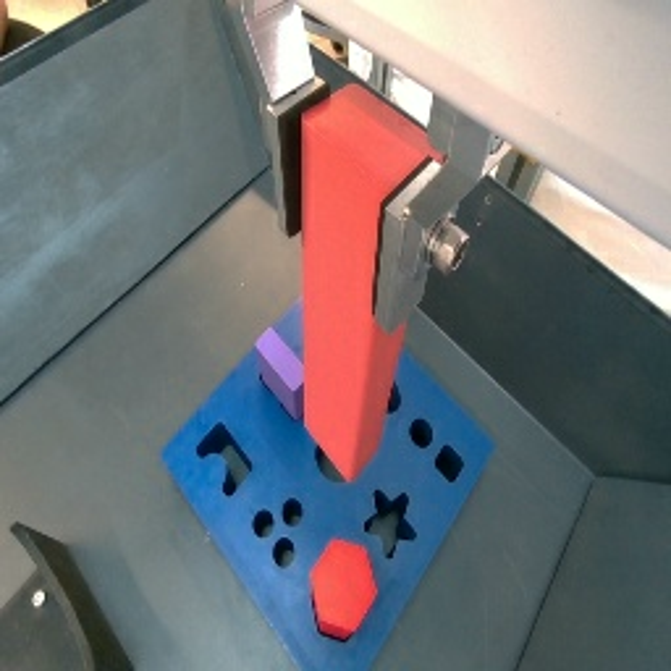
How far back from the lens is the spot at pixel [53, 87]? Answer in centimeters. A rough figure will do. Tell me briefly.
From where the picture was taken, the spot at pixel [53, 87] is about 46 centimeters away.
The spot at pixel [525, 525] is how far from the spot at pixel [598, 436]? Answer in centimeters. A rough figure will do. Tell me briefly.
The spot at pixel [598, 436] and the spot at pixel [525, 525] are 10 centimeters apart.
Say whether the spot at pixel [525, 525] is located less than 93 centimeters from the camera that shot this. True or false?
True
